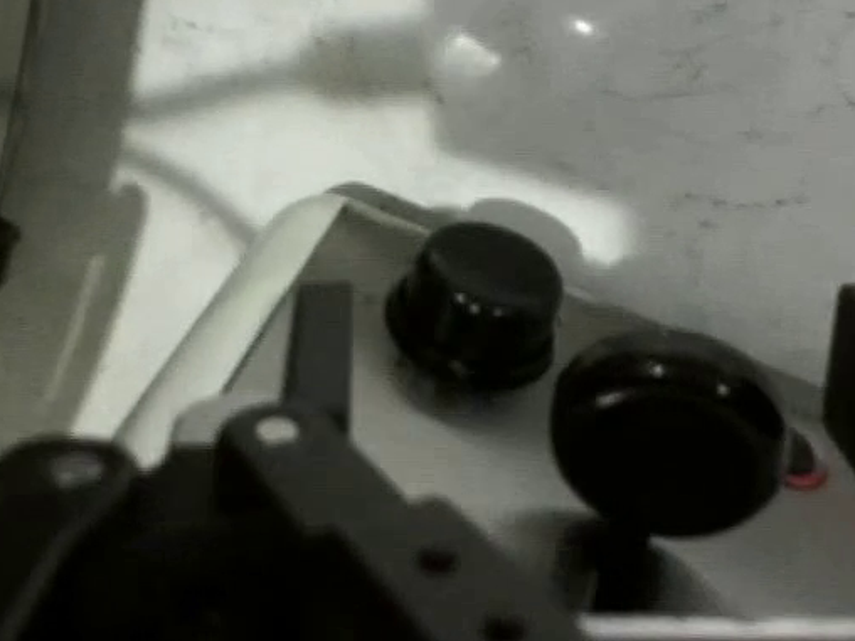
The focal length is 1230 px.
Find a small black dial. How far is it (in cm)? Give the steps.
Pixel: (473, 300)
Edges: (450, 381), (506, 230)
Span in the image = sqrt((506 - 450)^2 + (381 - 230)^2) = 161 px
Actual span ≈ 2.7 cm
Distance = focal length * actual span / span in the image = 1230 * 2.7 / 161 = 20.6 cm
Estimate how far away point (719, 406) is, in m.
0.159
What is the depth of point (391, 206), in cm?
26.2
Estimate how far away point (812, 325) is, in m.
0.248
